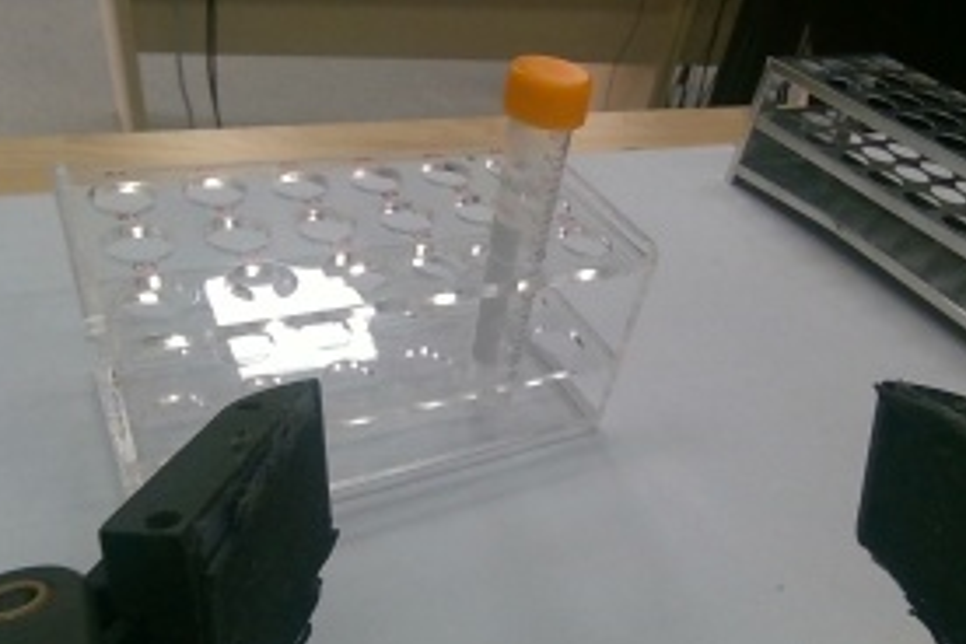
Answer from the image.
The cap at (547, 92) is approximately 0.8 in in width.
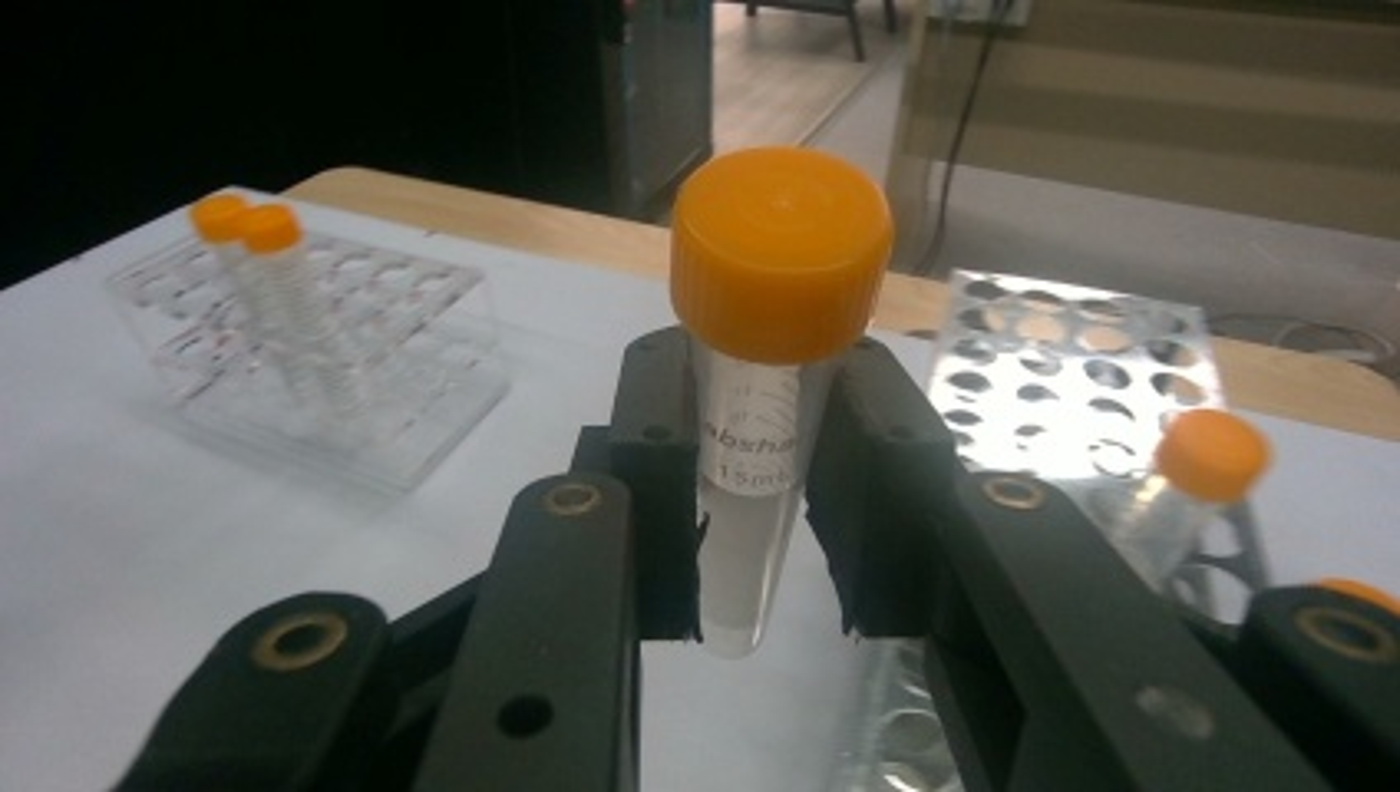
The orange cap at (780, 222) is approximately 0.7 in in width.
